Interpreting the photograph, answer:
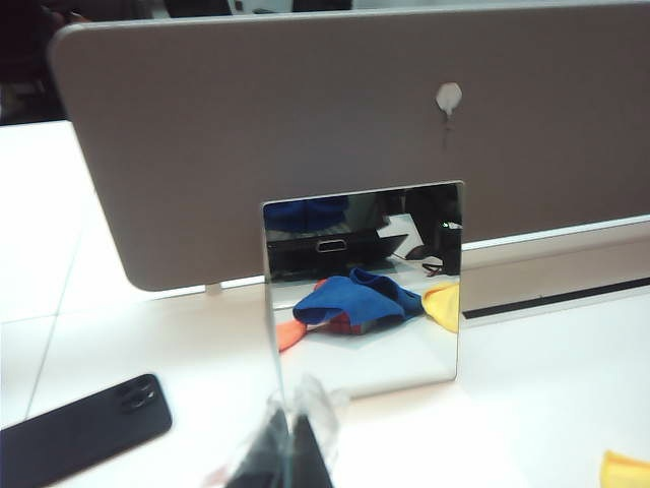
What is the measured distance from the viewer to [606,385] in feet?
1.690

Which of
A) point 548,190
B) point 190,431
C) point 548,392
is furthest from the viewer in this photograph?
point 548,190

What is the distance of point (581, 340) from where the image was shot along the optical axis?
570 mm

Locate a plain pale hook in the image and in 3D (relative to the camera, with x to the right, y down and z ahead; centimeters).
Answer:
(447, 99), at (13.5, -17.3, 54.7)

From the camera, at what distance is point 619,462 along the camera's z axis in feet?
1.436

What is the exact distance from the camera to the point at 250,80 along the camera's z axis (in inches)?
18.76

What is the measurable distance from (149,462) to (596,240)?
27.43 inches

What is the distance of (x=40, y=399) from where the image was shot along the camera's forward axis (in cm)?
50.3

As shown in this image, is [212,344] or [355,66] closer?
[355,66]

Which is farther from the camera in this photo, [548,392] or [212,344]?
[212,344]

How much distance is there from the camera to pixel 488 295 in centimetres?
63.4

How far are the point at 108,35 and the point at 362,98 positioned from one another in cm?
25.8

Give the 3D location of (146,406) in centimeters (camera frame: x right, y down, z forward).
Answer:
(-19.6, 16.9, 48.6)

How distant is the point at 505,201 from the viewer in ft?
2.200

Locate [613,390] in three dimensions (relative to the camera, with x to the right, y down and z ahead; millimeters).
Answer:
(309, 161, 510)

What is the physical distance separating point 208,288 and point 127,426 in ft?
0.728

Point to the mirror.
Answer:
[365,290]

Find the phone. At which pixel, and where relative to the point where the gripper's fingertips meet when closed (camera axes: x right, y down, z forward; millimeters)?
(82, 428), offset (-243, 146, 370)

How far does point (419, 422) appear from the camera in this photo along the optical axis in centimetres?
48.1

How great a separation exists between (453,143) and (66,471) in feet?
1.799
